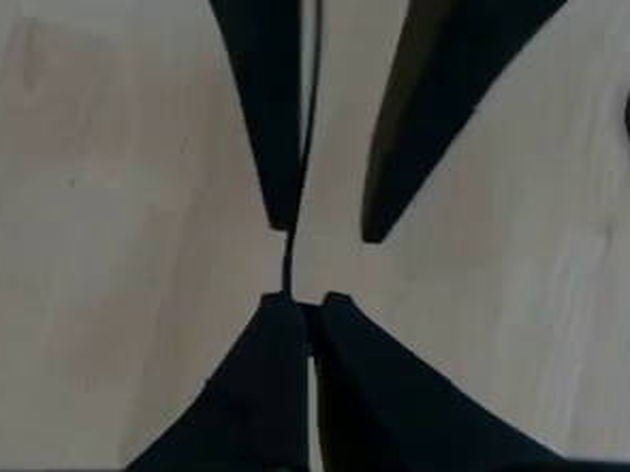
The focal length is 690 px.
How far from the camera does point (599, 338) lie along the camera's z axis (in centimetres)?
31.6

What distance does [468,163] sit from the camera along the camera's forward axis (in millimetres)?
305

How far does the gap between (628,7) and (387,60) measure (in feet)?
0.38

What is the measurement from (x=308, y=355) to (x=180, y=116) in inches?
8.32

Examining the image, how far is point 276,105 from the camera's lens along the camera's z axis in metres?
0.12

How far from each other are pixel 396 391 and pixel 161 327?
214mm

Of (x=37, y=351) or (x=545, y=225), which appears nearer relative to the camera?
(x=37, y=351)

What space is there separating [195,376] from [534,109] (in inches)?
7.24

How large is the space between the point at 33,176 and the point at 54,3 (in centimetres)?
7.1

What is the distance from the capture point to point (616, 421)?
1.040 ft

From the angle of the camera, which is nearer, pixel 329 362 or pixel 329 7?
pixel 329 362

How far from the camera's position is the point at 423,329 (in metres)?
0.30

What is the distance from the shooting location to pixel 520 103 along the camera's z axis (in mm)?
311

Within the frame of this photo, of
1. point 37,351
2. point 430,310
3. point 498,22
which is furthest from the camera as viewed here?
point 430,310

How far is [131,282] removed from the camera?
0.893 ft

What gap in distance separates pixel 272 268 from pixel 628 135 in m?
0.17

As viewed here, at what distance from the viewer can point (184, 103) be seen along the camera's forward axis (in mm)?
278

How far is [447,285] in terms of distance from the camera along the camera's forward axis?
302mm

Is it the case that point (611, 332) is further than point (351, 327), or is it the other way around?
point (611, 332)

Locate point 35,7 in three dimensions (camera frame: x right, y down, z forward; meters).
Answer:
(-0.113, -0.092, 0.265)

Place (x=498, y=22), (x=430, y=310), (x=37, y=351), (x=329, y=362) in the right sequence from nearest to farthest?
(x=329, y=362) → (x=498, y=22) → (x=37, y=351) → (x=430, y=310)

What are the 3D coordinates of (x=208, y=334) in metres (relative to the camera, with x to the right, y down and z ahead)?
(-0.043, 0.039, 0.279)

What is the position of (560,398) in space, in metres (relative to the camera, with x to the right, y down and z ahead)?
(0.102, 0.068, 0.312)
